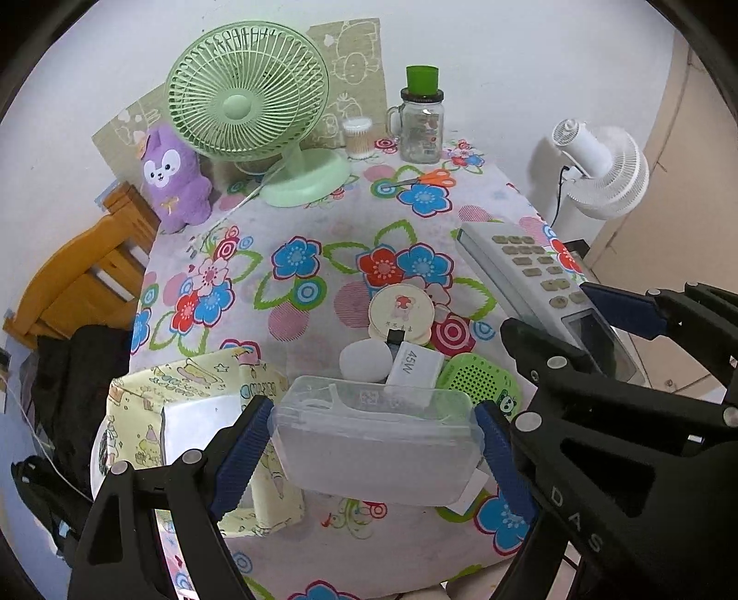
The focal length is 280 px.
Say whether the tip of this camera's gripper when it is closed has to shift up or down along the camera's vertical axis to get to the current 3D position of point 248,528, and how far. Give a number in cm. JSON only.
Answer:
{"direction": "down", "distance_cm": 11.7}

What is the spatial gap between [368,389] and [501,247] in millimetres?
93

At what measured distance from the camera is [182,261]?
41.5 centimetres

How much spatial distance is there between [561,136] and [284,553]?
2.999 ft

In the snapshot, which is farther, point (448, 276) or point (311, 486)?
point (448, 276)

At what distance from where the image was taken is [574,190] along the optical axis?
1.807 ft

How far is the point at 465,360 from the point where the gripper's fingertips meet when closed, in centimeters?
18.3

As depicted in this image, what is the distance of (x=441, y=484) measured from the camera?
10.3 cm

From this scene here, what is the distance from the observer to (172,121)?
232 mm

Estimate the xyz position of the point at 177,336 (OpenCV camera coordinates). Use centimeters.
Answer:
(-28.6, 2.0, 34.6)

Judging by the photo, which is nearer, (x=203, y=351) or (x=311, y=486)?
(x=311, y=486)

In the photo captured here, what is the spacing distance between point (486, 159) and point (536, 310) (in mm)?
506

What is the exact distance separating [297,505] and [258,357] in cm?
17.6

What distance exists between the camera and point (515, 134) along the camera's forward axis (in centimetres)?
56.5

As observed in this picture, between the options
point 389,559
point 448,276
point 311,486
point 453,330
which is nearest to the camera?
point 311,486

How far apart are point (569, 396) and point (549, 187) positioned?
1.015 metres

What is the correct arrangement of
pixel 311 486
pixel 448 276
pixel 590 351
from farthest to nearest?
pixel 448 276
pixel 311 486
pixel 590 351

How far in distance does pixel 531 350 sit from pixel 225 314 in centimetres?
36.7

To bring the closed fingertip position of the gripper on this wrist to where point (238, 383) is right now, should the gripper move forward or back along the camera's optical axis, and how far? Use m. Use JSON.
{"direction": "forward", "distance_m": 0.126}

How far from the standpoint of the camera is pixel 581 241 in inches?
44.98

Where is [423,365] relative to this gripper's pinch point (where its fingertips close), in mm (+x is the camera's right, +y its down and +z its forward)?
(51, 7, 140)

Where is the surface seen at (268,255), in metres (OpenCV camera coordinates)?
(-0.153, -0.100, 0.392)

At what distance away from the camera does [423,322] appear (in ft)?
1.016

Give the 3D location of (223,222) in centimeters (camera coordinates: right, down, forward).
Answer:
(-27.2, -18.4, 44.7)

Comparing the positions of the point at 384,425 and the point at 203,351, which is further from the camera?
the point at 203,351

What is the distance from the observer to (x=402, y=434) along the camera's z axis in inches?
3.75

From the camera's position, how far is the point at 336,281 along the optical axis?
357 millimetres
